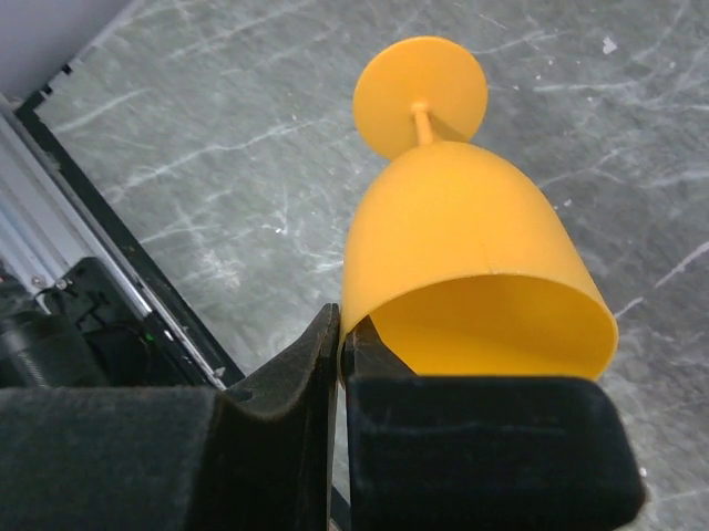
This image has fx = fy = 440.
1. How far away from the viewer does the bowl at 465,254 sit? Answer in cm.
about 10.9 cm
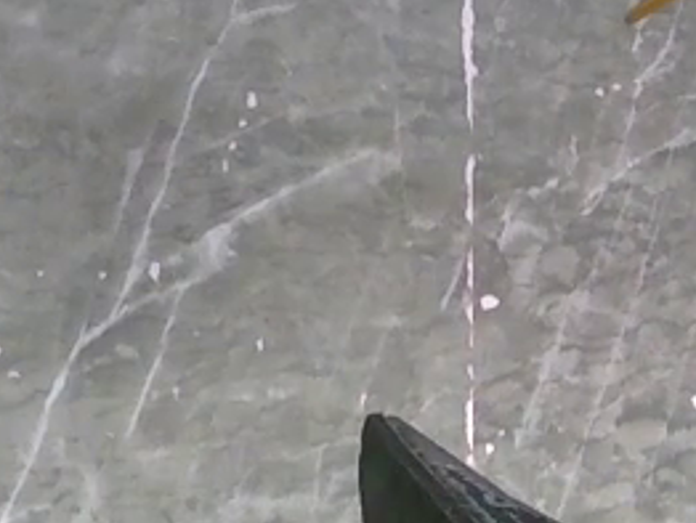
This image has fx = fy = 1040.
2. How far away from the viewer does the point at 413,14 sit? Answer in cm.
about 46.1 cm
